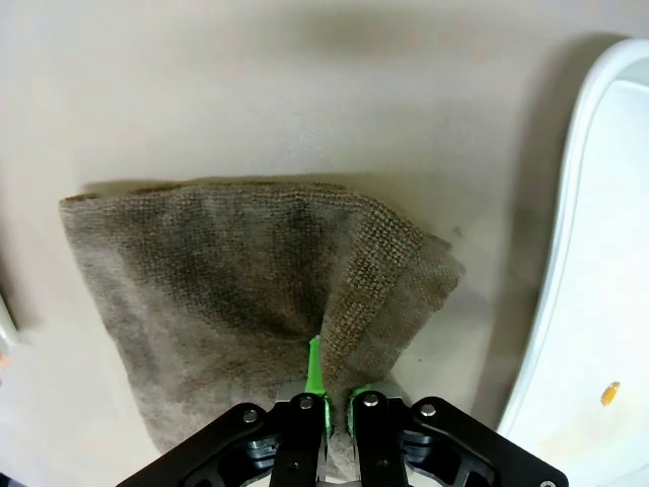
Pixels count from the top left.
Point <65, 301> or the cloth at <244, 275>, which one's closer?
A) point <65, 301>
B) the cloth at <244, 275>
B) the cloth at <244, 275>
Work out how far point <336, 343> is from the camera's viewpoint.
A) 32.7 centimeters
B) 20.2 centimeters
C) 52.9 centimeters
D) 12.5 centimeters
D) 12.5 centimeters
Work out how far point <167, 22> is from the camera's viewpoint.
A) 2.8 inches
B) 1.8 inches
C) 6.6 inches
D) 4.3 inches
D) 4.3 inches
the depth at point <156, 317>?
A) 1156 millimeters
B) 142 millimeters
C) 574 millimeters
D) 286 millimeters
B) 142 millimeters
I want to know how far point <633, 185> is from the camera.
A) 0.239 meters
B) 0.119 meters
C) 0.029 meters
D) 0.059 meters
B) 0.119 meters
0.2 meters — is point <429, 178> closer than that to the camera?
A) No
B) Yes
B) Yes
